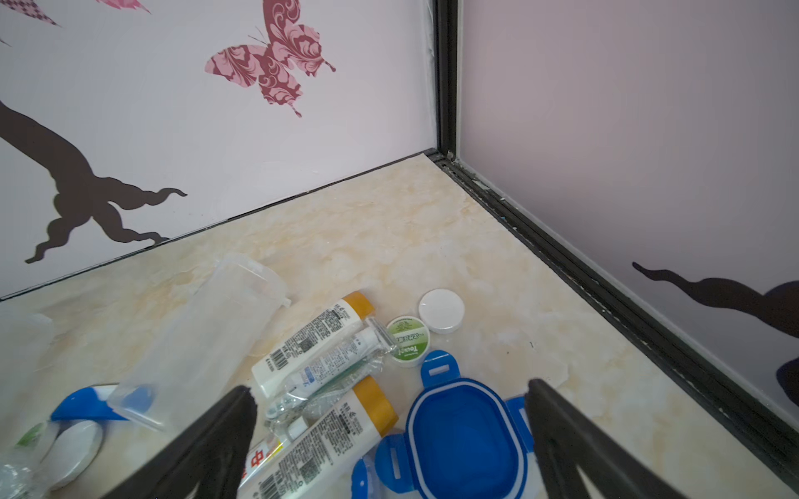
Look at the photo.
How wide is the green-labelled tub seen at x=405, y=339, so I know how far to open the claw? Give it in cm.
3.2

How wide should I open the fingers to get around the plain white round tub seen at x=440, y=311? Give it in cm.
4.8

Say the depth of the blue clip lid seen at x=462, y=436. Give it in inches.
8.4

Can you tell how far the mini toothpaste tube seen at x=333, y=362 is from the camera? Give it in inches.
9.6

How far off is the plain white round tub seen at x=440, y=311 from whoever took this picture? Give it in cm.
28.6

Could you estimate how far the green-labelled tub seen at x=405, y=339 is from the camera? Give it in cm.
26.9

